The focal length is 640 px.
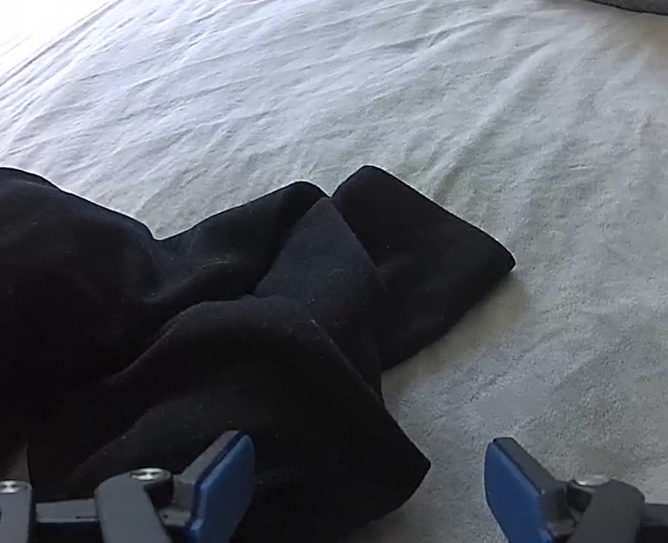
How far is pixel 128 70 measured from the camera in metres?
0.556

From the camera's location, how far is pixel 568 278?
228 millimetres

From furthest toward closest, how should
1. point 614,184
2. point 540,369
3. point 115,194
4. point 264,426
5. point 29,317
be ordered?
point 115,194 > point 614,184 > point 540,369 > point 29,317 > point 264,426

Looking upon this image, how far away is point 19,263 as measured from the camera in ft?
0.581

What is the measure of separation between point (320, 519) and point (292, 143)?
24.4 centimetres

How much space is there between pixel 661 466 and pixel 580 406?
0.109 ft

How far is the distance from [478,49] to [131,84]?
0.994 feet

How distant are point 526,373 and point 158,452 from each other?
0.120 m

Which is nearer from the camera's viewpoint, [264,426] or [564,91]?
[264,426]

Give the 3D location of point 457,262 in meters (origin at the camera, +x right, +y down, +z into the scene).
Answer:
(0.047, -0.004, 0.242)

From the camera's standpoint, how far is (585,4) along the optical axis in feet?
1.330

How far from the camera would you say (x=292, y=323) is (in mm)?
163

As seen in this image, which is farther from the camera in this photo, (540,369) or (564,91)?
(564,91)

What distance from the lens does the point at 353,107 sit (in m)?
0.370

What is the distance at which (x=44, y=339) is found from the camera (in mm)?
182

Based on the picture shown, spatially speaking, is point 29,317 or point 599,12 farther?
point 599,12

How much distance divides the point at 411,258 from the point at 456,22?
0.833 ft

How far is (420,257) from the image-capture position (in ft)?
0.822

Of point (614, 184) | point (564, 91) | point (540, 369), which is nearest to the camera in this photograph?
point (540, 369)

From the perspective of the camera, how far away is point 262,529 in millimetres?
151

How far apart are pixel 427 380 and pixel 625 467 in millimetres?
75

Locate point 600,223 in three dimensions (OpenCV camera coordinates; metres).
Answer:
(0.107, -0.020, 0.243)

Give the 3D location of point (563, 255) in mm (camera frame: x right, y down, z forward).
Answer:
(88, -7, 238)
